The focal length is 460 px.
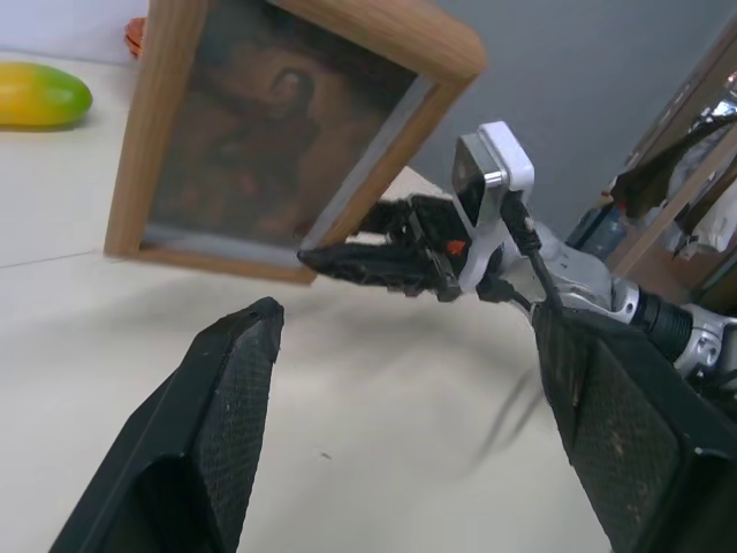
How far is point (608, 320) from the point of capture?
8.2 centimetres

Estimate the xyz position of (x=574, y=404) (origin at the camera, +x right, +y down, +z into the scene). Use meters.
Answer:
(0.037, 0.023, 0.082)

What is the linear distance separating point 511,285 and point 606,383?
0.844 feet

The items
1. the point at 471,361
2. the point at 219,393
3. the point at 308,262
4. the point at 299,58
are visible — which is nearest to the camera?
the point at 219,393

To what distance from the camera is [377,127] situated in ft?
0.749

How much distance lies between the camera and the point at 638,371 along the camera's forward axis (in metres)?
0.067

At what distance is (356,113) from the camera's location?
8.59 inches

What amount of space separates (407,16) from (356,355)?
229mm

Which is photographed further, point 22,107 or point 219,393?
point 22,107

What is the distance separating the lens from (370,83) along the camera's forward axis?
20.5cm

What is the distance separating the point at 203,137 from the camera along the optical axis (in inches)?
8.14

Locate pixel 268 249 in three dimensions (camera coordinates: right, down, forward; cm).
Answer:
(-6.2, -1.8, 28.1)

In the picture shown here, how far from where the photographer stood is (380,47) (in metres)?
0.184

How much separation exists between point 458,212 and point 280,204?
0.114 m

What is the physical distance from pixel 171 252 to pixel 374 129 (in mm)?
135

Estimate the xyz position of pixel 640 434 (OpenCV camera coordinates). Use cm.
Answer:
(3.8, 2.2, 6.3)

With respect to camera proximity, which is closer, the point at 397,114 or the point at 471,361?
the point at 397,114

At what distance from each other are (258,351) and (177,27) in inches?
5.40

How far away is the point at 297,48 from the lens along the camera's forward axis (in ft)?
0.598

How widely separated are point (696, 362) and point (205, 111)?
1.199 feet

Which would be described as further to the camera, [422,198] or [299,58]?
[422,198]

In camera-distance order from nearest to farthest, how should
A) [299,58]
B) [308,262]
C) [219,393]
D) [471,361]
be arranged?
[219,393], [299,58], [308,262], [471,361]

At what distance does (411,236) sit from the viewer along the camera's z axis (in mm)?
306
